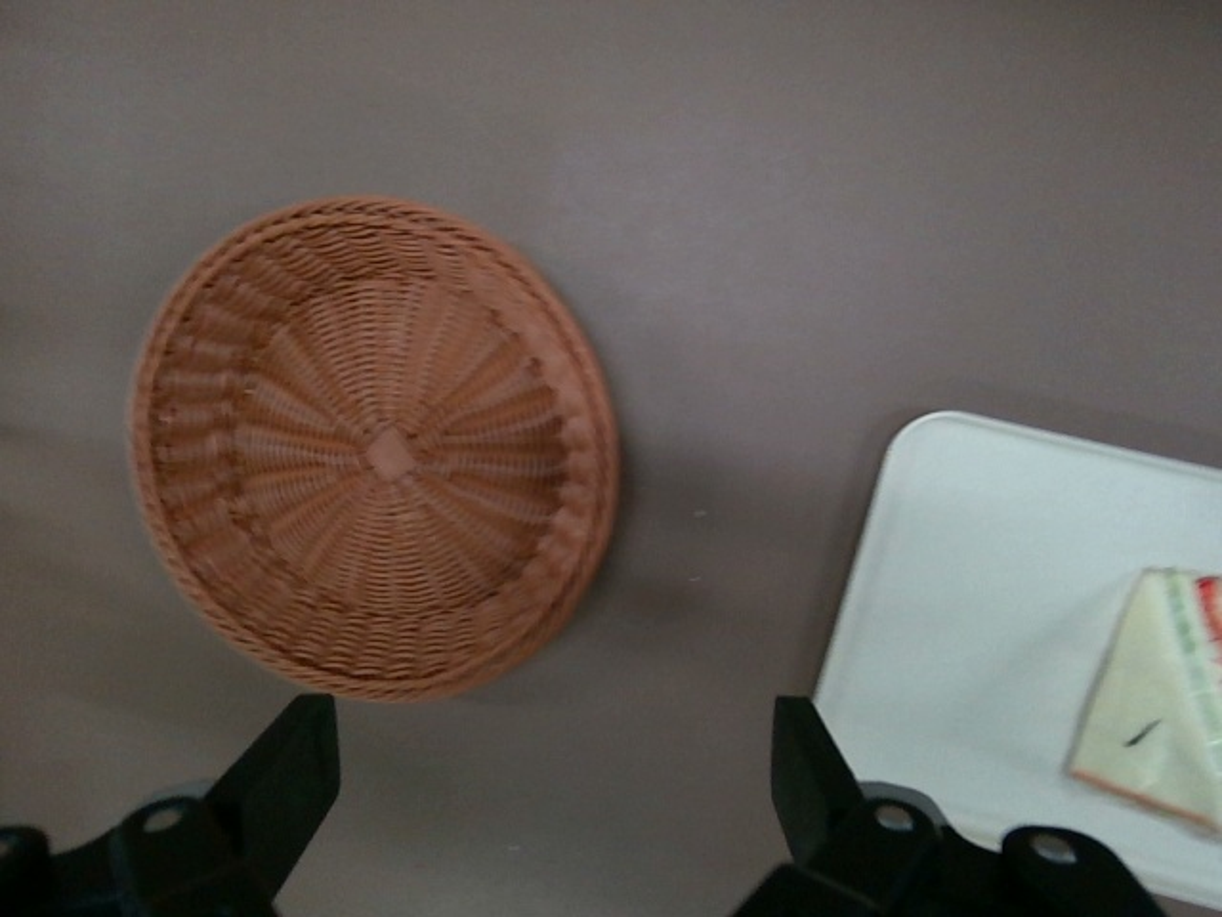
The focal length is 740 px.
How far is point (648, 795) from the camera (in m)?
0.50
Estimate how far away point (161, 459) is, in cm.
44.1
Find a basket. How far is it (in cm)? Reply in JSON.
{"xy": [373, 451], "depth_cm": 46.5}
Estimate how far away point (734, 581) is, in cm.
47.1
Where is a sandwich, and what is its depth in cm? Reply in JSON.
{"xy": [1165, 698], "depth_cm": 45.2}
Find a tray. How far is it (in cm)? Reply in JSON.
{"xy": [953, 631], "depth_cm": 46.1}
